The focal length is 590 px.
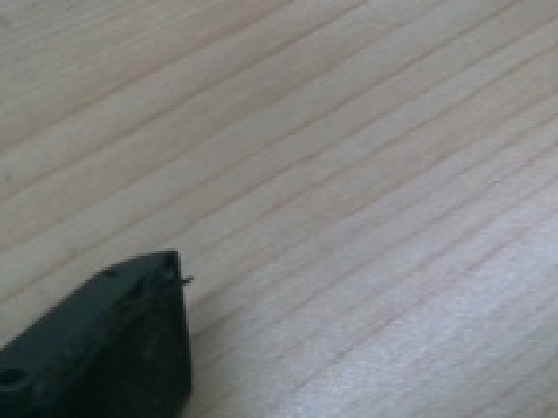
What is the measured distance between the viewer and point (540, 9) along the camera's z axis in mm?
124

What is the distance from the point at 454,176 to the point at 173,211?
0.054m

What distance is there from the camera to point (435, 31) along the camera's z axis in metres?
0.126

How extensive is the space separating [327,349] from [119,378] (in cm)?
3.9

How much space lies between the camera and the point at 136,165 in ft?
0.405

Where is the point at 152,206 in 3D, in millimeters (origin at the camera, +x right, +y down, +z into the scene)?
(-24, 0, 119)

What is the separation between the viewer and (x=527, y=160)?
0.108 meters

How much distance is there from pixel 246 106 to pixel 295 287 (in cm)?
4.2

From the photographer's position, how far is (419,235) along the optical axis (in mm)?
105

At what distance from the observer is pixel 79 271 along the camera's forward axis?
4.53 inches

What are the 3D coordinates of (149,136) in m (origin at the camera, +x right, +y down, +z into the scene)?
(-0.026, -0.015, 0.126)

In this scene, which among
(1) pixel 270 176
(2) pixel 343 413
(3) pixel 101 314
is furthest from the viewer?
(1) pixel 270 176

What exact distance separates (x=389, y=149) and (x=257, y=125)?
28 millimetres

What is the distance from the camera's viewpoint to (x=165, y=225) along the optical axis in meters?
0.116

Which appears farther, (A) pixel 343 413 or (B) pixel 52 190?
(B) pixel 52 190

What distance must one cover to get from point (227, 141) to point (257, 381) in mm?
49

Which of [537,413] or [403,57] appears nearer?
[537,413]

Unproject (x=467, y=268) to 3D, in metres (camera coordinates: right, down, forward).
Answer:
(0.034, 0.011, 0.101)

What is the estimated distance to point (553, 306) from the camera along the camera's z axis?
0.095m

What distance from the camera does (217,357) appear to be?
0.336ft

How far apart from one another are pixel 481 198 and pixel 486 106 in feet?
0.070

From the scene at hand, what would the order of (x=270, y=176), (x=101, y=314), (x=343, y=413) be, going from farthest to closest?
(x=270, y=176), (x=343, y=413), (x=101, y=314)

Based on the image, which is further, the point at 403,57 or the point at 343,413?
the point at 403,57
